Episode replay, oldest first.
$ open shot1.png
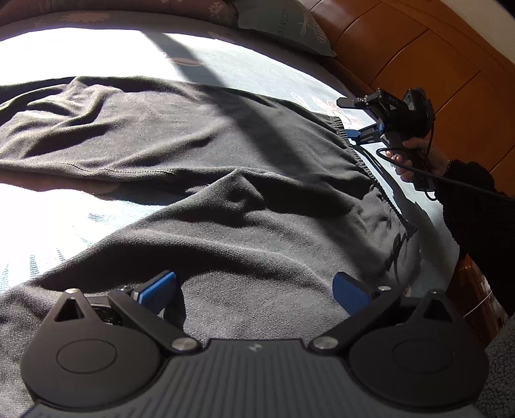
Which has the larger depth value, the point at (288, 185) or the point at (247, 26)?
point at (247, 26)

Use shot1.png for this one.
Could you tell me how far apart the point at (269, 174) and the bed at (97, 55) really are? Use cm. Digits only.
33.7

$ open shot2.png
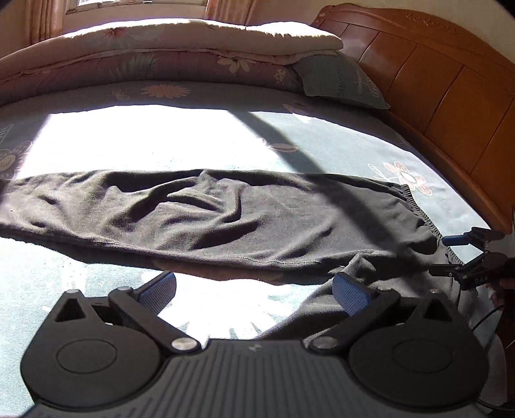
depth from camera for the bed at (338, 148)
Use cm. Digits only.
54.5

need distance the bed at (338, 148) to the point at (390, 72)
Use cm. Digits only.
70.9

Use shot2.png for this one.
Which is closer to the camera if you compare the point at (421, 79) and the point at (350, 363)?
point at (350, 363)

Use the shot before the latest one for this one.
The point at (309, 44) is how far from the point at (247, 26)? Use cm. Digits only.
26.6

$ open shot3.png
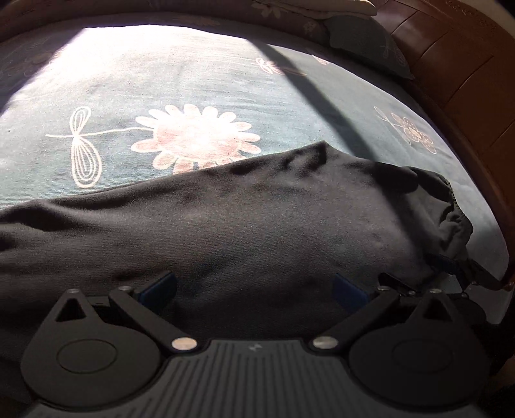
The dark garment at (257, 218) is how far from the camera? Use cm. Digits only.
20.7

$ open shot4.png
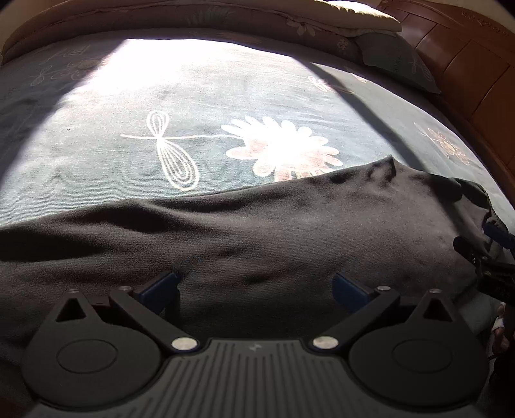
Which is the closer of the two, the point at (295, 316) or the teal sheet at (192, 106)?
point at (295, 316)

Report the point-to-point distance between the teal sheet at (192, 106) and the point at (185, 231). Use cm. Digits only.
20.3

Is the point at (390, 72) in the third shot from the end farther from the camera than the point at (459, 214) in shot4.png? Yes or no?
Yes

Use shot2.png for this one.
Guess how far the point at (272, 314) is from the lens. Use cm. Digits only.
22.6

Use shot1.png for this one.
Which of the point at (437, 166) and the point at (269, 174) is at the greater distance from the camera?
point at (437, 166)

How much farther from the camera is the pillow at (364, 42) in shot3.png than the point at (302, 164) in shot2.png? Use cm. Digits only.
22.8

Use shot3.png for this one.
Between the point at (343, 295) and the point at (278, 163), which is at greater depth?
point at (278, 163)

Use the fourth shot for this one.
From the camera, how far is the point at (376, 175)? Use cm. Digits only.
26.0

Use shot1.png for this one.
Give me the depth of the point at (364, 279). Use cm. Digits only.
22.9

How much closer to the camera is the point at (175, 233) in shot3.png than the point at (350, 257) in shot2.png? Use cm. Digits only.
11.4

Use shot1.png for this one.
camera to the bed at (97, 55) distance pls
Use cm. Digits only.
24.9

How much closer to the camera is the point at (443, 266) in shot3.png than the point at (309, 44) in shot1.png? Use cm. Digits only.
48.1

